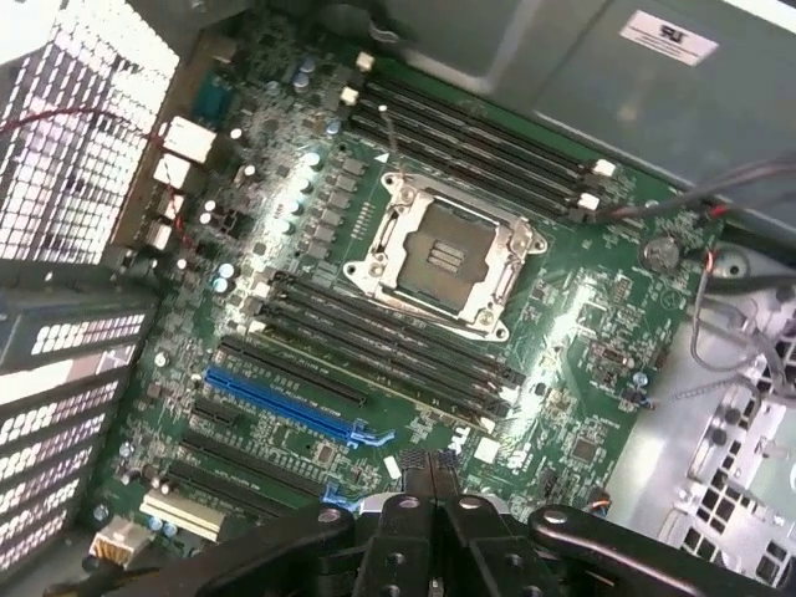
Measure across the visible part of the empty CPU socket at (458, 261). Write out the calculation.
Physical span ≈ 8.3 cm
Edge pixels: (379, 228), (513, 285)
Apparent span = √((513 - 379)² + (285 - 228)²) = 146 px
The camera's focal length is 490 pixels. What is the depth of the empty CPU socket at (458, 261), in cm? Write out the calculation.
Distance = focal length × physical span / apparent span = 490 × 8.3 / 146 = 27.9 cm
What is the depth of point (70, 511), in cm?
28.2
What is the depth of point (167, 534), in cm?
28.5
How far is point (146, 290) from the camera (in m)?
0.281
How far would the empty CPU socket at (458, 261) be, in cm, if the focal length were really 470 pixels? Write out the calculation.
Distance = focal length × physical span / apparent span = 470 × 8.3 / 146 = 26.7 cm
